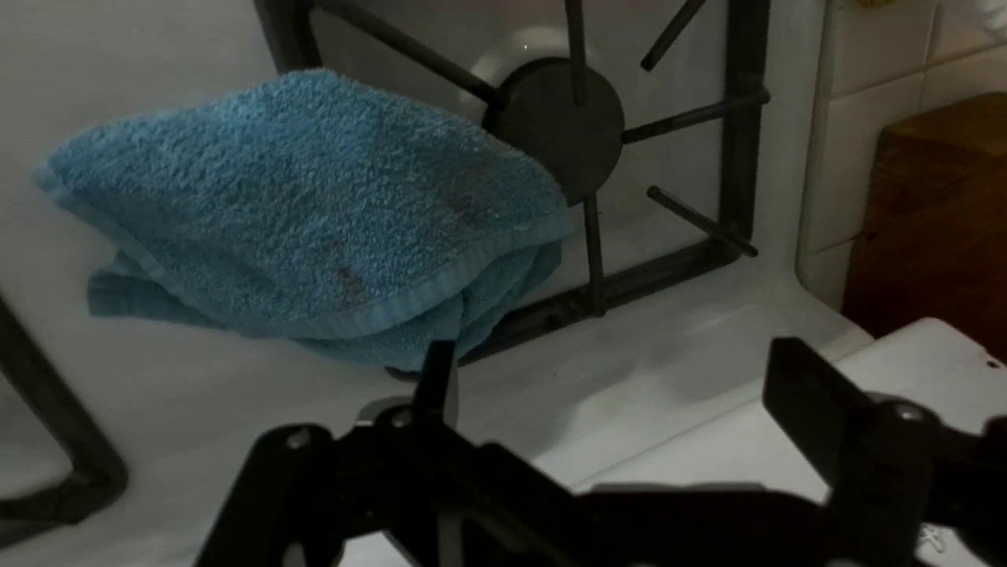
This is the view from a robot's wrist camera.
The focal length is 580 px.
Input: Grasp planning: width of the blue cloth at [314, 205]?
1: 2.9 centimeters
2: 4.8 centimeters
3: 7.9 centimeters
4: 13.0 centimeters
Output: 4
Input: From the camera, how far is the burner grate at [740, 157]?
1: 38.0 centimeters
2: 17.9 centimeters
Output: 1
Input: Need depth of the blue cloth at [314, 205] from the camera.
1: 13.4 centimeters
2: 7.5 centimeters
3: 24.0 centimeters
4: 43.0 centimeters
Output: 3
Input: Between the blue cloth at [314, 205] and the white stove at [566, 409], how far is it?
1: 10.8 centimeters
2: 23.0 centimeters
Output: 2
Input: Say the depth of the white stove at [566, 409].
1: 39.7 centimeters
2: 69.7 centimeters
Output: 1
